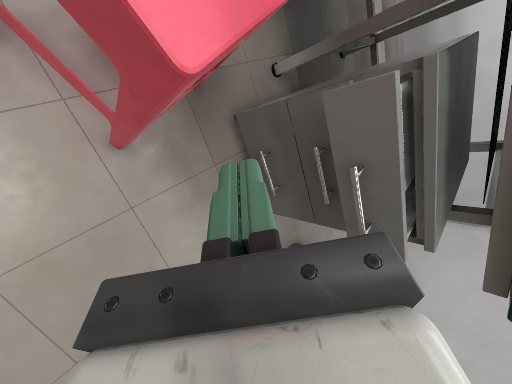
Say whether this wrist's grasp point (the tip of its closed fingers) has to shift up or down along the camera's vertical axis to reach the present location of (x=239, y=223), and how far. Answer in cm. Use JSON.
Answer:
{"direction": "down", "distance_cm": 1.8}

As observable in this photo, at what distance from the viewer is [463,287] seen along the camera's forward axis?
1.403 metres

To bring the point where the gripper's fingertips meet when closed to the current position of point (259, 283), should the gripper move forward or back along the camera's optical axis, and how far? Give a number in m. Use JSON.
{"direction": "back", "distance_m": 0.071}

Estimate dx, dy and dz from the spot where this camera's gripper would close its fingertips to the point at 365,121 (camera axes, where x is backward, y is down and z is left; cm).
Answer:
(-21.6, -11.2, -18.7)

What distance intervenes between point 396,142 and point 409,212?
34.7 centimetres

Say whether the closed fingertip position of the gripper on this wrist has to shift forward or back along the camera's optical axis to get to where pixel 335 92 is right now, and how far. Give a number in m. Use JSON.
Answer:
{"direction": "forward", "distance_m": 0.227}

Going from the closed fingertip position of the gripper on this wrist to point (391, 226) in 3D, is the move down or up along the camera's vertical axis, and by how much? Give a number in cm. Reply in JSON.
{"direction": "down", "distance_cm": 7.1}

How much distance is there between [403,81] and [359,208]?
261 millimetres

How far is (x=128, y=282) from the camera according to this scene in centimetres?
6.9

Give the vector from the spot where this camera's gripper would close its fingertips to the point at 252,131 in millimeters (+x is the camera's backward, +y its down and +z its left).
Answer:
(-600, -206, 6)

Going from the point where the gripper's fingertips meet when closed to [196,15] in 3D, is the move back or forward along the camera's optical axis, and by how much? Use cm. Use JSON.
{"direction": "forward", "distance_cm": 9.7}

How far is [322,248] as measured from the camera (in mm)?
64

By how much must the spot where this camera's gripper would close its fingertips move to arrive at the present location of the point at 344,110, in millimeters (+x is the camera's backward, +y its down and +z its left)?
(-231, -136, -158)

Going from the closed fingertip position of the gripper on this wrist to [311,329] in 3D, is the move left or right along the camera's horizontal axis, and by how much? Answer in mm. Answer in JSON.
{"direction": "right", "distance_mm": 20}

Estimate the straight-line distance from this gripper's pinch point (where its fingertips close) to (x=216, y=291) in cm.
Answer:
7.8

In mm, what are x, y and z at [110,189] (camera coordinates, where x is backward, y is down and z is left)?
(-566, -7, 391)

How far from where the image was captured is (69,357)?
54.3 centimetres

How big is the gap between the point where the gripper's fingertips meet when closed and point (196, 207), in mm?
638

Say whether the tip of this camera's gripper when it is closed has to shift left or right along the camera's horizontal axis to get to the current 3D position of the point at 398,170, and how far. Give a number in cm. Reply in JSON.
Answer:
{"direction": "right", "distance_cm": 24.2}

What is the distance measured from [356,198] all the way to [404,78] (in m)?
0.287
